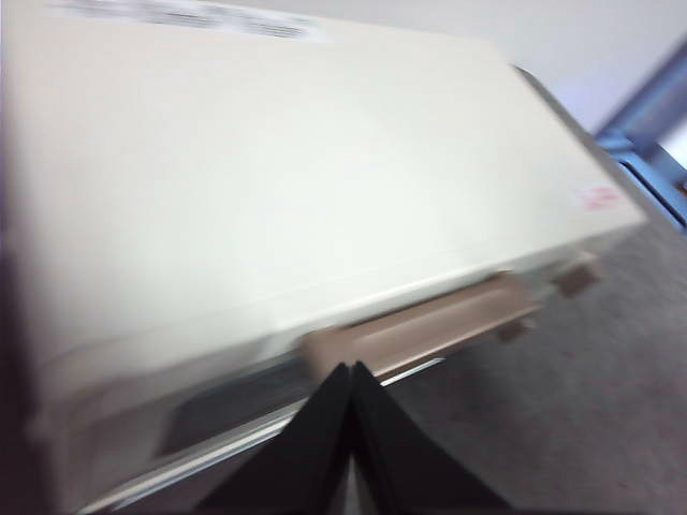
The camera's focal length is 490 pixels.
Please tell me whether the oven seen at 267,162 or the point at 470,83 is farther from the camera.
That would be the point at 470,83.

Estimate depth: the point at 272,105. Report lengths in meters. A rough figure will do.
Approximately 0.25 m.

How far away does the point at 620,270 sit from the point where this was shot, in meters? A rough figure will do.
I'd say 0.70 m.

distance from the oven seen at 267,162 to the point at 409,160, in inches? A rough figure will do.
They're about 3 in apart.

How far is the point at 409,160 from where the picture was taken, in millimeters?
Its depth is about 265 mm.

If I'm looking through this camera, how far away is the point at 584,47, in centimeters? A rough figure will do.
Approximately 77 cm.

